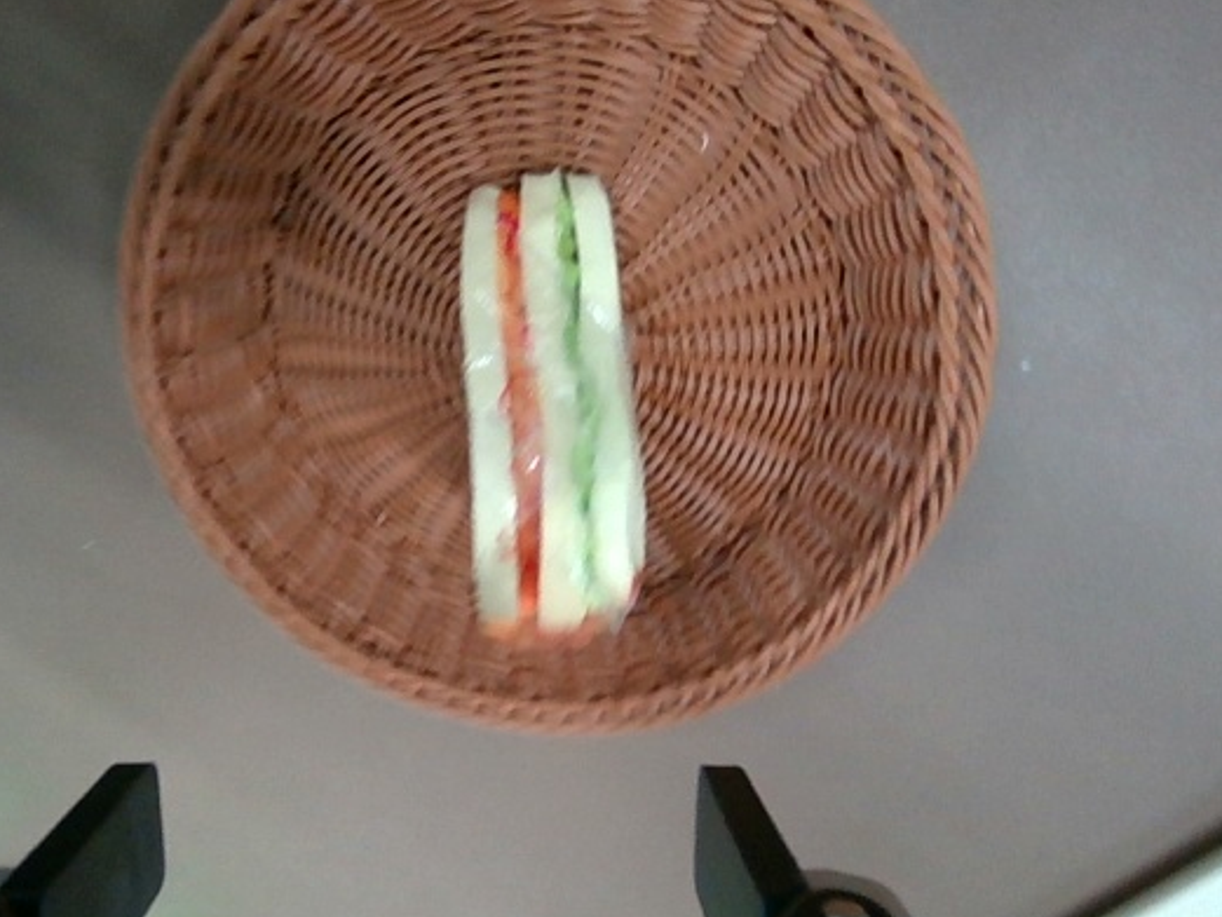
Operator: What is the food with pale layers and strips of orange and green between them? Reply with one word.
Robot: Sandwich
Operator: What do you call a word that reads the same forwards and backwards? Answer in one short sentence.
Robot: It is called a palindrome.
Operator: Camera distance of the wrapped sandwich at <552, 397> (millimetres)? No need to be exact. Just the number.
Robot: 274
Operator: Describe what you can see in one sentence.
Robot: A sandwich with red-orange and green fillings lies in a round reddish-brown wicker basket on a grey surface, with two dark gripper fingers at the bottom edge.
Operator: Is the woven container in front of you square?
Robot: No, it's round.
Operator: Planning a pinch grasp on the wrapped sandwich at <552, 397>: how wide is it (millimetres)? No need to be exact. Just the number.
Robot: 50
